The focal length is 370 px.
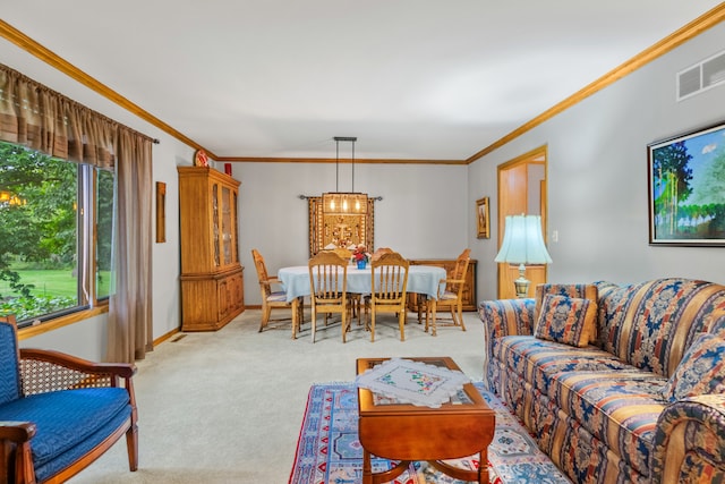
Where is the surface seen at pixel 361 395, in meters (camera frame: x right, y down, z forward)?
(0.00, 0.73, 1.75)

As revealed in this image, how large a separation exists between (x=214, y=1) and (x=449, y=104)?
92.7 inches

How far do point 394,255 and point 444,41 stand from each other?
7.26 ft

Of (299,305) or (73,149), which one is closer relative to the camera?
(73,149)

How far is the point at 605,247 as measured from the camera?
3076mm

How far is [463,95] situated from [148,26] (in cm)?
255

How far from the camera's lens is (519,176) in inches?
207

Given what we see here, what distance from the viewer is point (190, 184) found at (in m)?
4.84

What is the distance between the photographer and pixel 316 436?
2195mm

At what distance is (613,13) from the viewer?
2.16m

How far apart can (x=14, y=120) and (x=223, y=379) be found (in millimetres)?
2327

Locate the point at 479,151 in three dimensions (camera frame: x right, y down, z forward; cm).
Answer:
(184, -143, 579)

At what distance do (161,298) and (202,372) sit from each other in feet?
4.79

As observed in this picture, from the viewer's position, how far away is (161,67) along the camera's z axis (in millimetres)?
2842

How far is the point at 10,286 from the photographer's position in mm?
2541

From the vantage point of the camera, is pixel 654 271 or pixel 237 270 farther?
pixel 237 270

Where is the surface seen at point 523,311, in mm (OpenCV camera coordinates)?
(1234, 528, 2812)

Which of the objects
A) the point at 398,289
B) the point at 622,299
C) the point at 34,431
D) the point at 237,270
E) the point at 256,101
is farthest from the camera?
the point at 237,270

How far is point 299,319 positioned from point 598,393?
385cm

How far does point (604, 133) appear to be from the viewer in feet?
10.1

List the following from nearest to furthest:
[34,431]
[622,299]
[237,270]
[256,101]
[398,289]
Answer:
[34,431] < [622,299] < [256,101] < [398,289] < [237,270]

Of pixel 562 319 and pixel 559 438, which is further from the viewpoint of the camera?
pixel 562 319

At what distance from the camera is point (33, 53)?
8.01 feet
